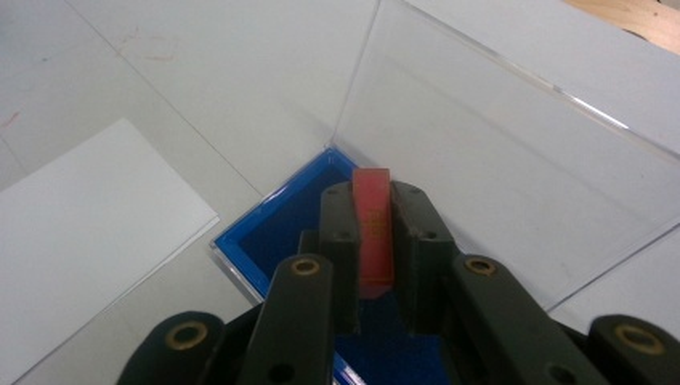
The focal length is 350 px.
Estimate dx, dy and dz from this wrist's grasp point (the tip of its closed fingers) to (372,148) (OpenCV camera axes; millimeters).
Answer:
(12, -34, 106)

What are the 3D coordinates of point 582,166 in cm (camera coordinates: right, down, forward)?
(15.0, -1.6, 21.3)

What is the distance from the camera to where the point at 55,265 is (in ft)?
0.596

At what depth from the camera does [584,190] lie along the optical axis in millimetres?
205

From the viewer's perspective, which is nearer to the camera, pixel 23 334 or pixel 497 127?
pixel 23 334

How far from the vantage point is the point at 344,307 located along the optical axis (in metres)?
0.079

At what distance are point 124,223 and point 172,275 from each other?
4.4cm

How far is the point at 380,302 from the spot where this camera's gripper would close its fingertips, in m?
0.064

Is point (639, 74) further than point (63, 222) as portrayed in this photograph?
Yes

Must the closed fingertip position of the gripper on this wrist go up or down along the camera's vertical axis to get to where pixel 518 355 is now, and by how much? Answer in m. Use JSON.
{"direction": "down", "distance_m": 0.016}

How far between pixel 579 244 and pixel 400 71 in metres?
0.158

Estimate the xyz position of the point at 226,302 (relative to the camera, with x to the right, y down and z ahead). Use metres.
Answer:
(-0.056, 0.055, 0.173)

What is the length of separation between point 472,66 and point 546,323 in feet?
0.785

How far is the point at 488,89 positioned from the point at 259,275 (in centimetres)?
19.8

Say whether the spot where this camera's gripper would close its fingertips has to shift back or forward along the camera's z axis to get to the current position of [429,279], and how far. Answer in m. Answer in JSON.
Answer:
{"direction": "back", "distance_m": 0.037}

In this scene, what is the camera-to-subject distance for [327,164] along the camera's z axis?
19.3 centimetres

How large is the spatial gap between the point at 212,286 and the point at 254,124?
106mm

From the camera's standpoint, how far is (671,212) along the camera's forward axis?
0.652ft

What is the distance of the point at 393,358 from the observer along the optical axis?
0.147m

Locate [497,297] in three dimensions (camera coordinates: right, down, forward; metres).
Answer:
(0.028, 0.019, 0.062)

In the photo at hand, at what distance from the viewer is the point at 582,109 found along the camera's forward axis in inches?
9.33

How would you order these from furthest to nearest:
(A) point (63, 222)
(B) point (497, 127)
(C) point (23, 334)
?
1. (B) point (497, 127)
2. (A) point (63, 222)
3. (C) point (23, 334)

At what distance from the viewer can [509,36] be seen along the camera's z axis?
0.908 ft

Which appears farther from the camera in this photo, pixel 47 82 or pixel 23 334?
pixel 47 82

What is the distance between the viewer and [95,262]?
18.2cm

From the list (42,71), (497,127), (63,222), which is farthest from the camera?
(42,71)

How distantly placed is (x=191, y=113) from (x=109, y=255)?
102mm
